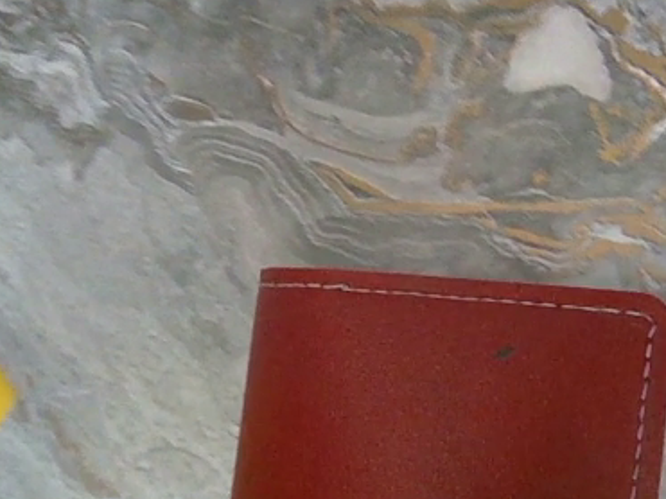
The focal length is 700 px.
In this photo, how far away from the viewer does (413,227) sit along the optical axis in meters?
0.155

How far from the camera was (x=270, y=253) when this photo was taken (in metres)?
0.174

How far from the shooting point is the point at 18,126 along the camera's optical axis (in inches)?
8.69

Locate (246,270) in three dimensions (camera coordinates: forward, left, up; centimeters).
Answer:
(17.8, 2.1, -0.5)

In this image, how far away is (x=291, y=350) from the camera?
4.59 inches

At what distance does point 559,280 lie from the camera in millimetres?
138

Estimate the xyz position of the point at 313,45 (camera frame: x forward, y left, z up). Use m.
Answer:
(0.169, 0.004, 0.047)

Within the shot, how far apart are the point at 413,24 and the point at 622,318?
87 millimetres

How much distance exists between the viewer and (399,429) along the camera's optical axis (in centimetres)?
10.4

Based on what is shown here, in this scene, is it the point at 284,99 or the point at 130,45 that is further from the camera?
the point at 130,45

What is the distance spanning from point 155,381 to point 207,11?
9.6cm

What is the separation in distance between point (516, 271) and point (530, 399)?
0.050m

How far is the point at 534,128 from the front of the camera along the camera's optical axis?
0.141m

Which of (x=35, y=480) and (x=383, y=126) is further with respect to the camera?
(x=35, y=480)

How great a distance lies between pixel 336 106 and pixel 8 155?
112mm

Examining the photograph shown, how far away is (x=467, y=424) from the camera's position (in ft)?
0.326

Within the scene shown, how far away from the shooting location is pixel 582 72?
13.6cm

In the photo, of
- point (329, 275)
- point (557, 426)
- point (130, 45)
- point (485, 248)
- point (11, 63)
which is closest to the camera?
point (557, 426)

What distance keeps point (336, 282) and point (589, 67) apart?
0.068m

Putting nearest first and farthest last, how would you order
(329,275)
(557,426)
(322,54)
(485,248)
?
(557,426) → (329,275) → (485,248) → (322,54)

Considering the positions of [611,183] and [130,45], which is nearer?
[611,183]

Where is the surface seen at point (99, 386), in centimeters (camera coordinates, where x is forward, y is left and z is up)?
(20.4, 6.5, -3.9)

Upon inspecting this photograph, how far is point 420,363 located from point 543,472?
0.079 feet
